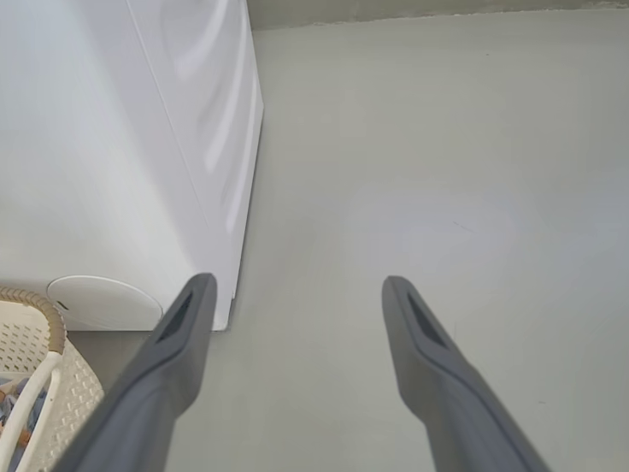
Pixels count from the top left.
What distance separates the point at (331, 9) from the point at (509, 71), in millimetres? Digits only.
376
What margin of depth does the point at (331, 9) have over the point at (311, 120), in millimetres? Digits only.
171
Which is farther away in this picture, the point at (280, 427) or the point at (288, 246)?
point at (288, 246)
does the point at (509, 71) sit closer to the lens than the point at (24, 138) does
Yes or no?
no
